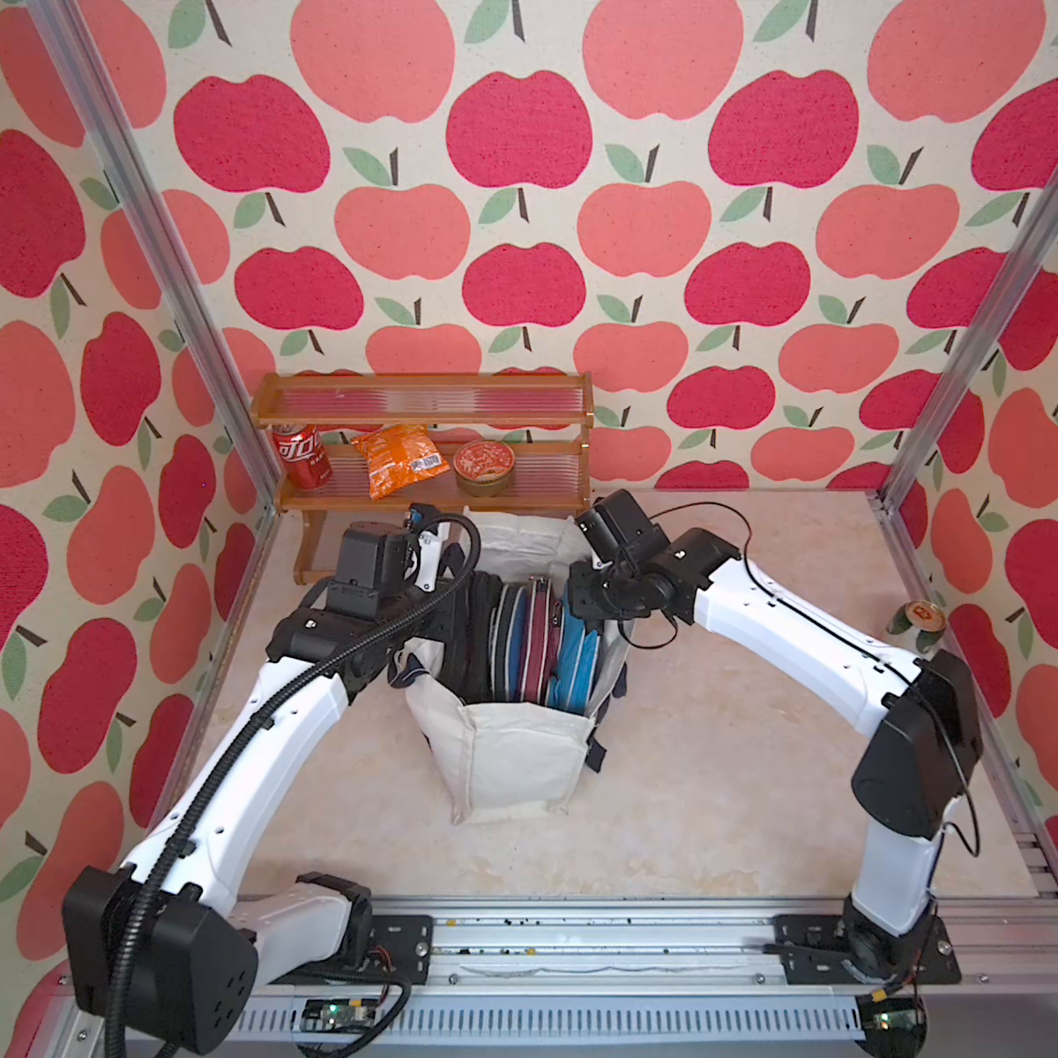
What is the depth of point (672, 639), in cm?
69.7
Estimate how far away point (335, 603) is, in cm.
59.3
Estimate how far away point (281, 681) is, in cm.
50.7
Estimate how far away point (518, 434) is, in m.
1.184
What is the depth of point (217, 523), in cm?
106.1
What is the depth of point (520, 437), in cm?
118.3
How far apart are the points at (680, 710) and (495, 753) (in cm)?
33.7
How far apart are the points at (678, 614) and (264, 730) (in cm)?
36.8
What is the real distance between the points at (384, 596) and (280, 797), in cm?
19.6
